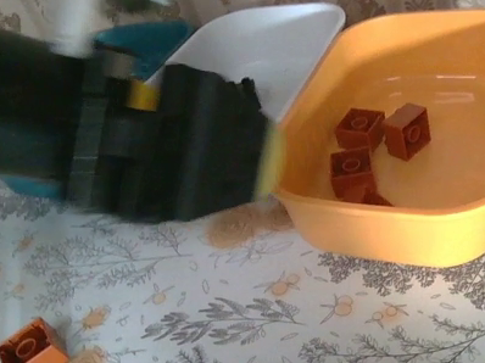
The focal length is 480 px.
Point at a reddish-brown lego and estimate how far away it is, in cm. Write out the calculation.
Pixel: (408, 135)
Opposite edges: (404, 105), (409, 158)
Size in the image = √((409 − 404)² + (158 − 105)²) = 53 px
True size ≈ 4.2 cm
Distance from the camera = focal length × true size ÷ size in the image = 480 × 4.2 ÷ 53 = 38.0 cm
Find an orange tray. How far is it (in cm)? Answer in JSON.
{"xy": [462, 62], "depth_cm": 42.7}
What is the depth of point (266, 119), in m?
0.201
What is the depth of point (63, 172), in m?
0.177
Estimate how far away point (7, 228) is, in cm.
44.2
